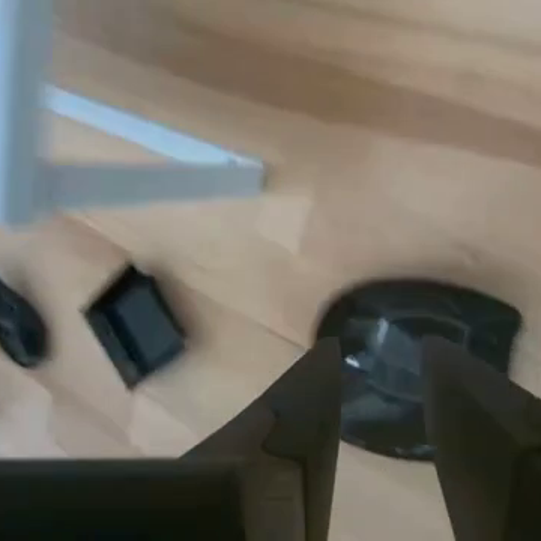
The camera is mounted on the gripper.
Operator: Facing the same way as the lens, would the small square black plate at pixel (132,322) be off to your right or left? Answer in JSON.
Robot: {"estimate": "left"}
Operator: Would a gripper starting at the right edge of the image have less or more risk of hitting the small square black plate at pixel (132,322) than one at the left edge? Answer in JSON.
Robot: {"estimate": "less"}
